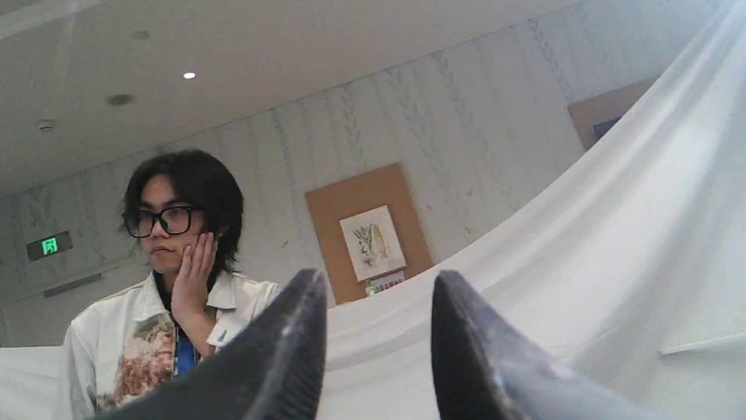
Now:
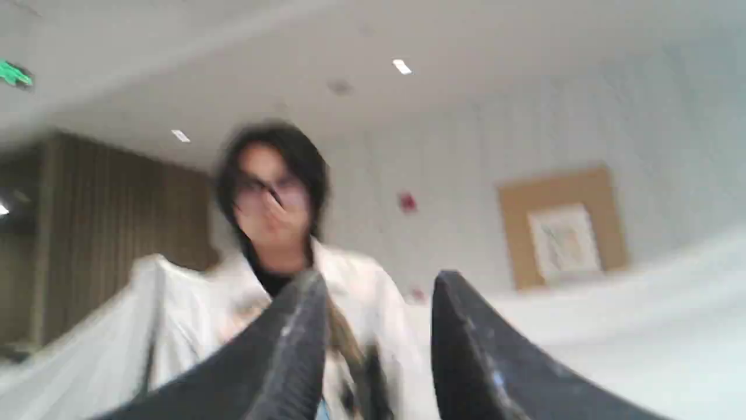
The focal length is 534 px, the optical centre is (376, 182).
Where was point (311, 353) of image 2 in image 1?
on the gripper
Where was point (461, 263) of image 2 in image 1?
[277, 270]
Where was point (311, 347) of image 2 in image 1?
on the gripper
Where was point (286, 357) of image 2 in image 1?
on the gripper
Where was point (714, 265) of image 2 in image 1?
[481, 252]
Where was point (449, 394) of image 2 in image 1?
on the gripper
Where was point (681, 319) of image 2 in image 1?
hidden
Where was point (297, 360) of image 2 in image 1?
on the gripper
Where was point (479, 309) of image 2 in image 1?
on the gripper
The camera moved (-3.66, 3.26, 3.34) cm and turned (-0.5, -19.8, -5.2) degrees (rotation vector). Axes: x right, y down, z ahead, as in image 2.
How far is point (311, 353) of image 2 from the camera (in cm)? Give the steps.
In image 1: it moves with the camera, so can't triangulate
Depth by eye ≈ 9.8 cm
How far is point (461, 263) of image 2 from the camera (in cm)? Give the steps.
In image 1: (277, 270)
Lens distortion: small
With the camera's turn undone = (277, 270) rotated by (0.5, 19.8, 5.2) degrees = (456, 264)
Parallax in x = 456 - 461 = -5 px, too small to triangulate
Depth by eye ≈ 438.1 cm
